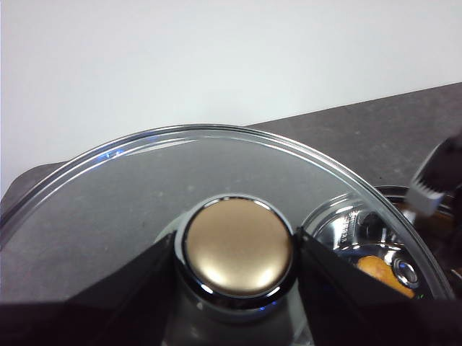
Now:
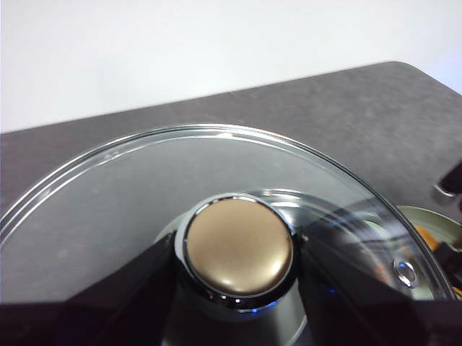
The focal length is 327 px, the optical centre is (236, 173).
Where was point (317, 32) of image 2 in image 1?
[441, 44]
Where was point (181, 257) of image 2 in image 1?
moved
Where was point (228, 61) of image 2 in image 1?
[345, 77]
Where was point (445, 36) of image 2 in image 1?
out of view
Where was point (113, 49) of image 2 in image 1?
[244, 72]
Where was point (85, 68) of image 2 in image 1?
[221, 89]
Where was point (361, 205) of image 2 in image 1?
out of view
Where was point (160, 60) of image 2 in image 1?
[282, 80]
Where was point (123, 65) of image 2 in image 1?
[251, 85]
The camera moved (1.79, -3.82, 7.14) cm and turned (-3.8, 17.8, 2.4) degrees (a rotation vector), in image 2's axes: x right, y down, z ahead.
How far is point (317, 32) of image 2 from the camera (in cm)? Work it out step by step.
Same point in image 1: (441, 44)
Lens distortion: small
Corrected for the turn = (441, 44) rotated by (3.8, -17.8, -2.4) degrees = (318, 31)
Parallax in x = 318 - 317 = 1 px, too small to triangulate
Depth by eye ≈ 84.8 cm
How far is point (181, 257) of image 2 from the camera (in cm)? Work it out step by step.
Same point in image 1: it moved, so can't triangulate
Depth by eye ≈ 10.4 cm
